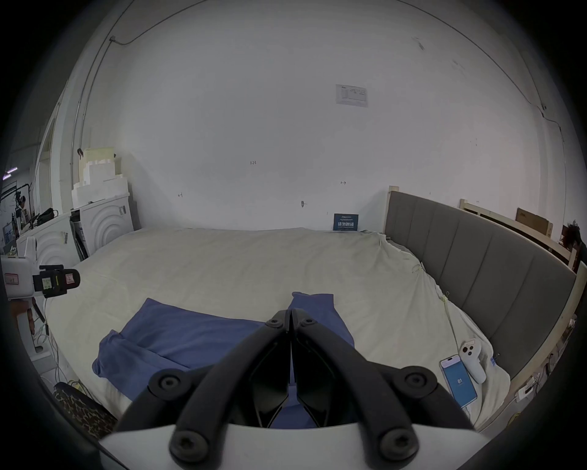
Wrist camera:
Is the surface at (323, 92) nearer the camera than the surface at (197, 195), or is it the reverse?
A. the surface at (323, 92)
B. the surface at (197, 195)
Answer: A
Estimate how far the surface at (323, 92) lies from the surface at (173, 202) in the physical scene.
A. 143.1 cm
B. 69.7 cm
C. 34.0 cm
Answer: A
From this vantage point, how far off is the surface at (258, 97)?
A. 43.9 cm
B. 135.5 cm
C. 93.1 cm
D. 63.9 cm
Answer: C
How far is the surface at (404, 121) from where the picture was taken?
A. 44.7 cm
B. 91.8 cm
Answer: B
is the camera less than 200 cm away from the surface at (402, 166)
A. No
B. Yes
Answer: B
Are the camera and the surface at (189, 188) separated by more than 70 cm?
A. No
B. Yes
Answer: B
